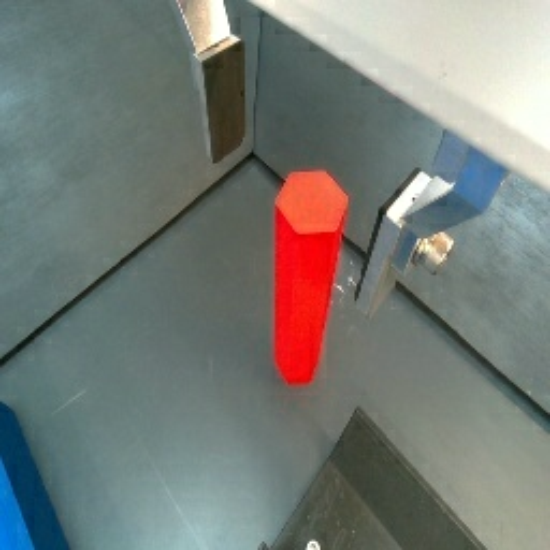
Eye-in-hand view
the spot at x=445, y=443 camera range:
27.3cm
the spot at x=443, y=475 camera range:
26.2cm
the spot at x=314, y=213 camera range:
18.3cm
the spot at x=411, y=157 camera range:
32.6cm
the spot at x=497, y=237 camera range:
29.2cm
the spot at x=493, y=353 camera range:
29.3cm
